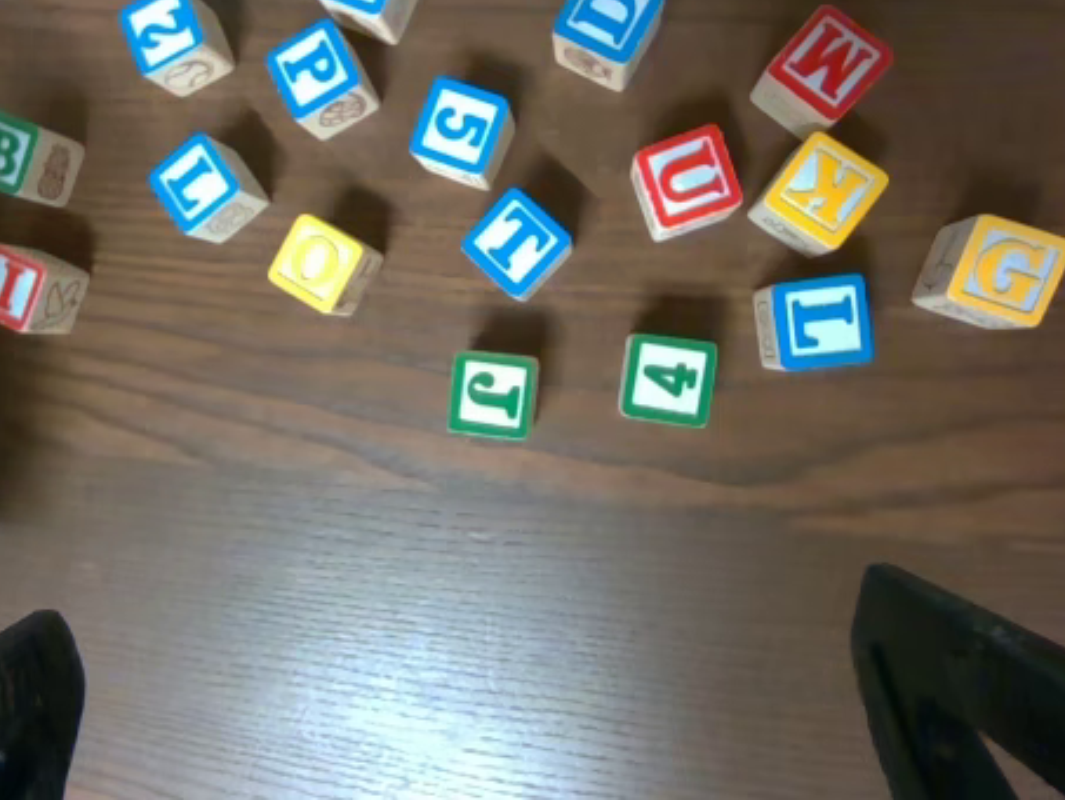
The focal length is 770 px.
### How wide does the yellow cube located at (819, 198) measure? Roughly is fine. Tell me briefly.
The breadth of the yellow cube located at (819, 198) is about 0.03 meters.

